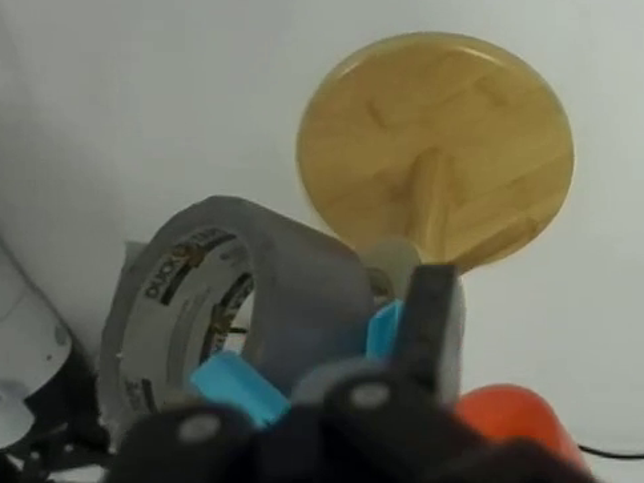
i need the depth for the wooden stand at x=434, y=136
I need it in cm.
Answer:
56.6 cm
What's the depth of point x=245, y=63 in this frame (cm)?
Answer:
57.4 cm
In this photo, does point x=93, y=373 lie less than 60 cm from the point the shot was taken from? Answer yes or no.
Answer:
no
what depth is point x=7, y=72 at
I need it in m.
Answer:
0.609 m
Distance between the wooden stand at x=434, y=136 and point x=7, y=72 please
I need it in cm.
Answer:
24.9 cm
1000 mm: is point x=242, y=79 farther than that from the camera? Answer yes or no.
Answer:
no
